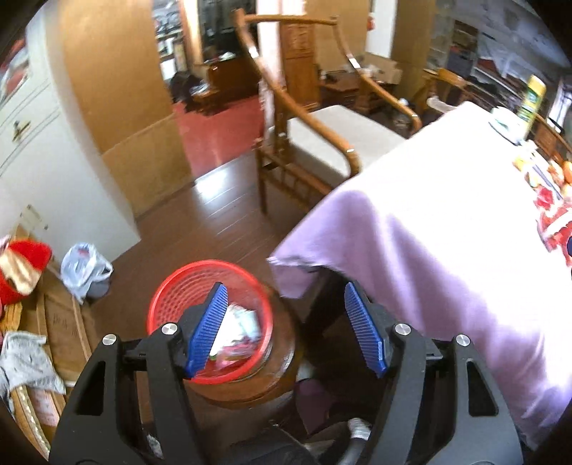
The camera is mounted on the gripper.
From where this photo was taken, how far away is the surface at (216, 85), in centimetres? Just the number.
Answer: 245.9
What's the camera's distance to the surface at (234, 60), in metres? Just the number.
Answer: 2.357
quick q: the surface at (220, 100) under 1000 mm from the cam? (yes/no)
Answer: no
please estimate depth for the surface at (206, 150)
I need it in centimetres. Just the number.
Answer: 187.0
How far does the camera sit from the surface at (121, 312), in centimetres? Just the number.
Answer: 78.0
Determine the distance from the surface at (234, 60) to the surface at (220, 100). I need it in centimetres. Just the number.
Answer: 63.8
